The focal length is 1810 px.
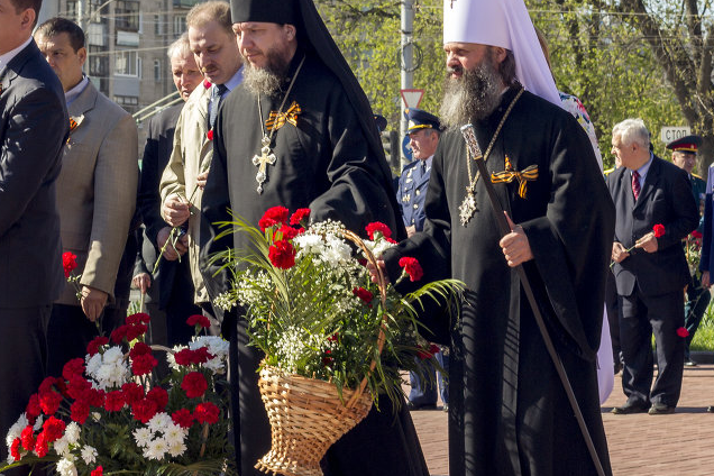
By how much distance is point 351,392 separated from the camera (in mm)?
6299

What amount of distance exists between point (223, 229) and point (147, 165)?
2015 mm

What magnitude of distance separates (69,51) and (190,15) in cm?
73

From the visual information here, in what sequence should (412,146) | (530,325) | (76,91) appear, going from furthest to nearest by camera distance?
(412,146) > (76,91) > (530,325)

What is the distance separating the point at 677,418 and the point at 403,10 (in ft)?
59.1

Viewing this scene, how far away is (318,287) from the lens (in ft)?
20.8

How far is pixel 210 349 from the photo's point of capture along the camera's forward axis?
24.1ft

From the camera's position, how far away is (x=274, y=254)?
6.35 meters

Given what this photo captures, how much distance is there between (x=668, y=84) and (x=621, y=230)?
22.0m

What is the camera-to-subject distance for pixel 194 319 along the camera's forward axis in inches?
294

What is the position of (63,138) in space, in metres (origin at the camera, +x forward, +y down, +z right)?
(7.39, -0.40, -1.19)

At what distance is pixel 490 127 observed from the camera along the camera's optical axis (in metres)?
6.70

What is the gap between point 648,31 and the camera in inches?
1371

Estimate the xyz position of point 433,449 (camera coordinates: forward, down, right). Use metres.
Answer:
(11.12, 1.30, 0.47)

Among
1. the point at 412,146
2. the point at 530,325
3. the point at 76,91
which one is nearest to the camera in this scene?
the point at 530,325

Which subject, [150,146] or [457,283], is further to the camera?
[150,146]

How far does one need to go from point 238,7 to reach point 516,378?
6.39 ft

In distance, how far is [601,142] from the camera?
37248mm

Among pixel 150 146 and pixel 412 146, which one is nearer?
pixel 150 146

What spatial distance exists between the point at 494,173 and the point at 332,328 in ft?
2.88

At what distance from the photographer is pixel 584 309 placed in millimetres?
6556

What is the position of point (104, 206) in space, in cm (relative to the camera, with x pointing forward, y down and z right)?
(834, -15, -115)

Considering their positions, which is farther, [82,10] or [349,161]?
[82,10]
